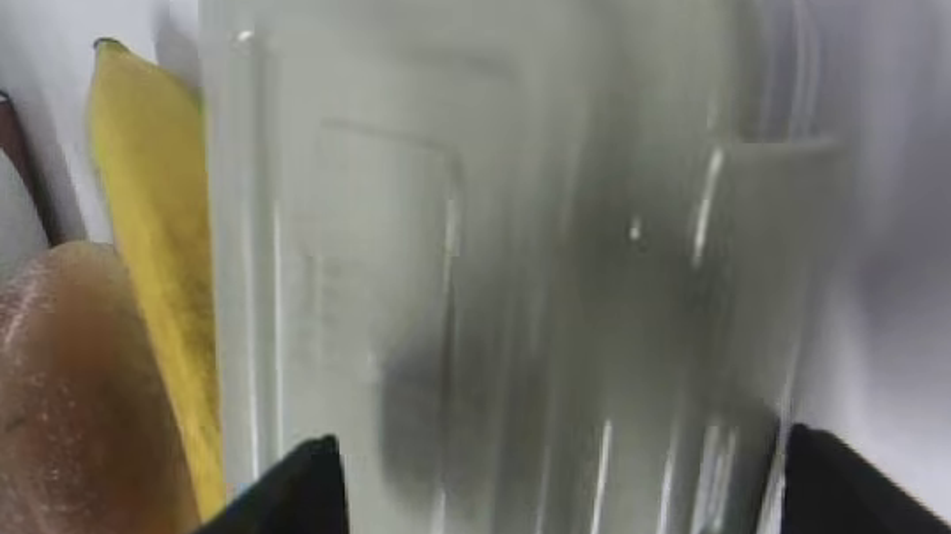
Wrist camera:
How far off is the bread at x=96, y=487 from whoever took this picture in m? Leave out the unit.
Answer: 0.245
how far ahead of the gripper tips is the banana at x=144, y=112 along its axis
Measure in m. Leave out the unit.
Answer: 0.124
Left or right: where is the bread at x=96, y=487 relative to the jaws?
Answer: left
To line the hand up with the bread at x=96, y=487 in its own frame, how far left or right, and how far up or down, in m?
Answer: left 0.128, down 0.073
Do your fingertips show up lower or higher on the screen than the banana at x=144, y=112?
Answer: lower
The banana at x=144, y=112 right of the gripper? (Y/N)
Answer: N
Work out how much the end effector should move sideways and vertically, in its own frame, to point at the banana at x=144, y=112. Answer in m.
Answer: left 0.103, up 0.027
